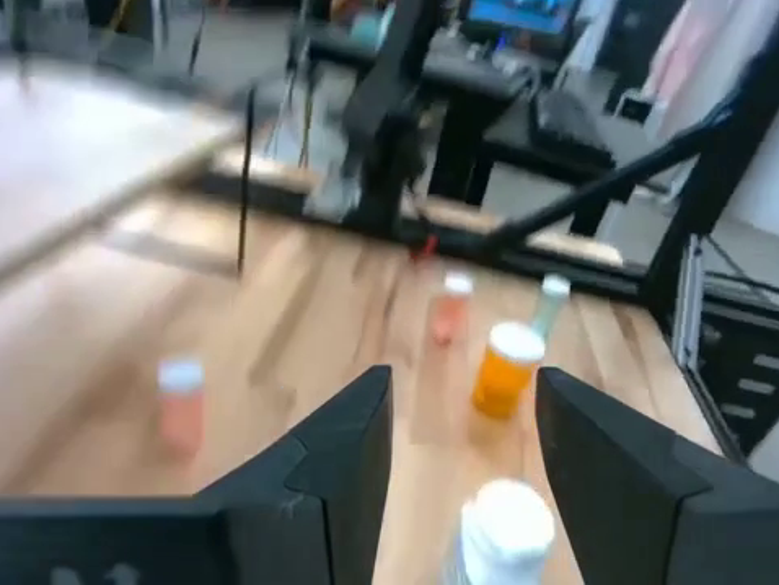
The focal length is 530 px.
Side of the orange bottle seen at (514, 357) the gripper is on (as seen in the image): left
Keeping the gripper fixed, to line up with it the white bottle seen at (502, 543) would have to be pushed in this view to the left.
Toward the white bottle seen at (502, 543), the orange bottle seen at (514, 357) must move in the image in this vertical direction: down.
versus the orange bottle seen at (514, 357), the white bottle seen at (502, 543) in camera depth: closer
